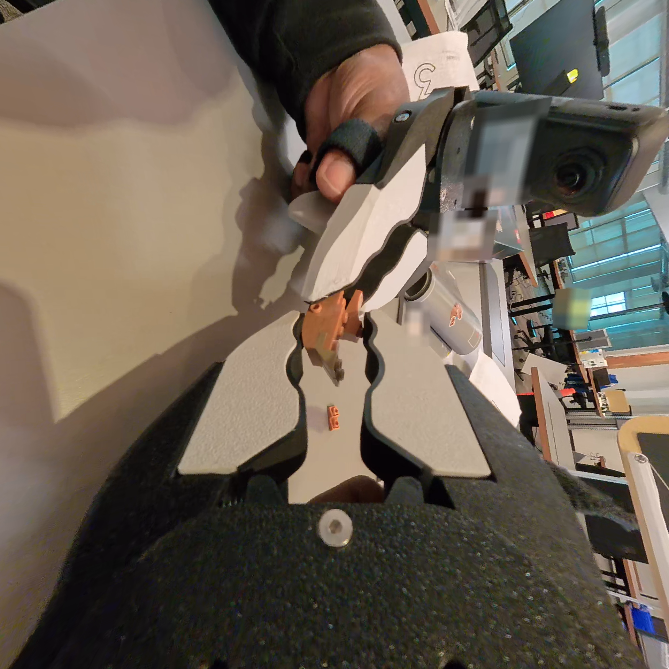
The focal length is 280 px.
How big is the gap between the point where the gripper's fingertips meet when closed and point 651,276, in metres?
7.39

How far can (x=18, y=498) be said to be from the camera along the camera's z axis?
9.5cm

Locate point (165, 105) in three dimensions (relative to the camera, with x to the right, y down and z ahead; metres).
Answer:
(-0.097, -0.132, 0.162)

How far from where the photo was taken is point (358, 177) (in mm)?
136

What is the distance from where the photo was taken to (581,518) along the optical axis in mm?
1630

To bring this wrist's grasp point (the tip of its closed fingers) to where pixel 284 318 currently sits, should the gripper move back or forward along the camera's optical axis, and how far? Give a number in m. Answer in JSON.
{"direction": "back", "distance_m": 0.026}

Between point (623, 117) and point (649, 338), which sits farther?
point (649, 338)

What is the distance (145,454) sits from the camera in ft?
0.21

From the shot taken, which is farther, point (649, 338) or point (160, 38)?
point (649, 338)

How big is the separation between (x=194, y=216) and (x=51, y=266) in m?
0.07

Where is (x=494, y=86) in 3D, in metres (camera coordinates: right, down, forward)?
(1.862, -2.881, 3.257)

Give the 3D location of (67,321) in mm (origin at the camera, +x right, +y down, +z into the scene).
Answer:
(-108, -5, 113)

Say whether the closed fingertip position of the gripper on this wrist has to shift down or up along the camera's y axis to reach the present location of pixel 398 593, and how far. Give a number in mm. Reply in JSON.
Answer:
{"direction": "down", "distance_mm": 49}

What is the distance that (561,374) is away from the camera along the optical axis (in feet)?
11.87

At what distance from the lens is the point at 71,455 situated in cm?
10.6

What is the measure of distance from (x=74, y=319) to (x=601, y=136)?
0.24 metres

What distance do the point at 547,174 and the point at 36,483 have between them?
0.861ft

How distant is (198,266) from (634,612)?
14.038 feet

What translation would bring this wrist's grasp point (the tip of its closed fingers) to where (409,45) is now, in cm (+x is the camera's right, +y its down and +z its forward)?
(9.8, -36.5, 22.0)

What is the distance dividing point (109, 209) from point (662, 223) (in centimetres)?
766.2

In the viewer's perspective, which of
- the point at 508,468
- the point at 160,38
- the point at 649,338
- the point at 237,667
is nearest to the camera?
the point at 237,667

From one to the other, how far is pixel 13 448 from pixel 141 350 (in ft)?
0.17

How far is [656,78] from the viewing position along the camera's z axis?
4327mm

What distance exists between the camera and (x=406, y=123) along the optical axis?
0.401ft

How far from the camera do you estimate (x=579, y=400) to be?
4710mm

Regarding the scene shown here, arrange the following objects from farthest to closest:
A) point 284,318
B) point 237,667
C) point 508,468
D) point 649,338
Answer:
point 649,338 > point 284,318 > point 508,468 > point 237,667
